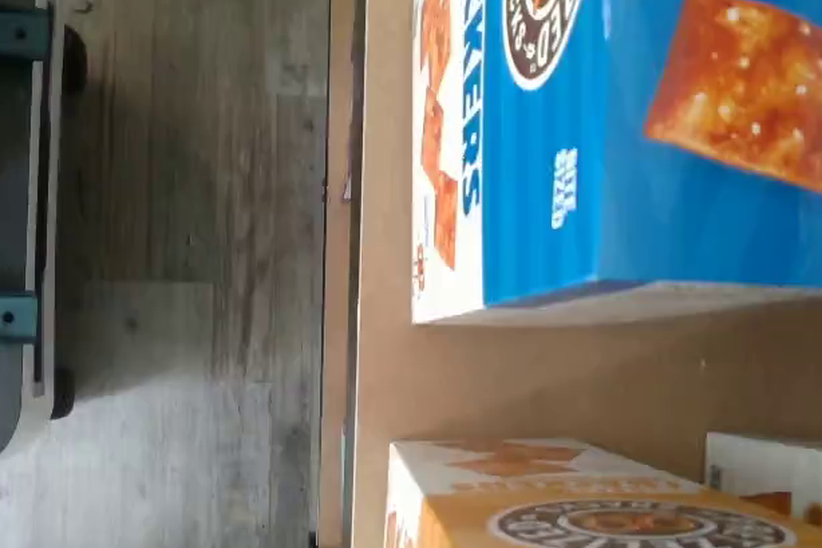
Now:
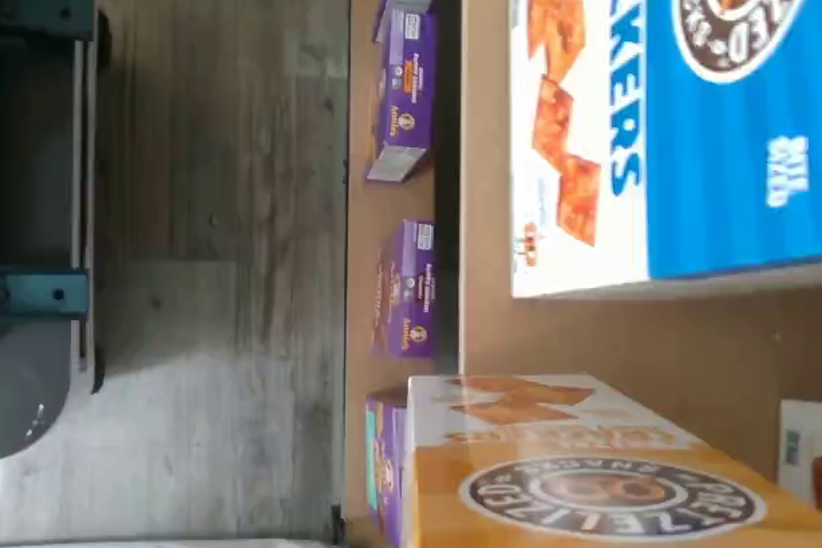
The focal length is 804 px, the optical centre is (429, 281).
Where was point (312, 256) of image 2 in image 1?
[291, 277]
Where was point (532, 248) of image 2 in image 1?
[421, 271]
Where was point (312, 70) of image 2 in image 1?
[293, 90]
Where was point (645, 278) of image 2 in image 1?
[482, 305]
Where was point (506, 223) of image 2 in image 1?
[409, 243]
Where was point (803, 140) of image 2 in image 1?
[575, 152]
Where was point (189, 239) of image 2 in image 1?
[166, 260]
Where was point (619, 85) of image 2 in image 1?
[468, 96]
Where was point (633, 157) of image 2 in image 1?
[475, 173]
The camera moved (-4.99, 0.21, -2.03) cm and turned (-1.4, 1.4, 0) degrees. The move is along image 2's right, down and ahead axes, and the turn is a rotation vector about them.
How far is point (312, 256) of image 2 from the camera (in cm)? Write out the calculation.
Same point in image 1: (291, 277)
Lens distortion: small
With the camera's turn undone = (291, 277) rotated by (1.4, -1.4, 0) degrees = (271, 257)
Shift in x = 271 − 312 = -41 px
Pixels from centre = 271 − 429 = -158 px
Depth = (focal length × move right − pixels from centre × move ahead) ÷ shift = (804 × (-4.99) − (-158) × (-2.03)) ÷ (-41) = (-4011.96 − 320.74) ÷ (-41) = -4332.7 ÷ (-41) = 105.7 cm
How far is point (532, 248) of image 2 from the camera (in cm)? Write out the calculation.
Same point in image 1: (421, 271)
Lens distortion: small
With the camera's turn undone = (421, 271) rotated by (1.4, -1.4, 0) degrees = (401, 251)
Shift in x = 401 − 532 = -131 px
Pixels from centre = 401 − 429 = -28 px
Depth = (focal length × move right − pixels from centre × move ahead) ÷ shift = (804 × (-4.99) − (-28) × (-2.03)) ÷ (-131) = (-4011.96 − 56.84) ÷ (-131) = -4068.8 ÷ (-131) = 31.1 cm
